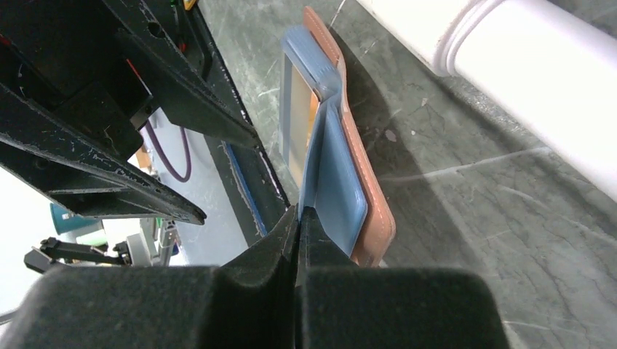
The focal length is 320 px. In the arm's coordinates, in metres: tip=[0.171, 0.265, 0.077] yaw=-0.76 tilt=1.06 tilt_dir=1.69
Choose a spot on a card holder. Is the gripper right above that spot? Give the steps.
Card holder: pixel (375, 236)
Where the gripper would land: (395, 186)
Error right in the image ≈ 0.041 m, after correcting for the viewing angle (in raw pixels, the point is left of the landing spot)
Error up in the image ≈ 0.002 m
Image right, in the arm's axes = (cos(yaw), sin(yaw)) = (cos(-0.76), sin(-0.76)) = (0.725, -0.689)
Image up, in the arm's axes = (-sin(yaw), cos(yaw)) = (0.689, 0.725)
Move = error right · image right + error up · image up = 0.041 · (0.725, -0.689) + 0.002 · (0.689, 0.725) = (0.031, -0.027) m
New position = tip + move = (0.171, 0.265) + (0.031, -0.027) = (0.202, 0.238) m
Length of the move = √(0.031² + (-0.027)²) = 0.041 m
Lined up (within 0.02 m)? 0.041 ≥ 0.02, so no
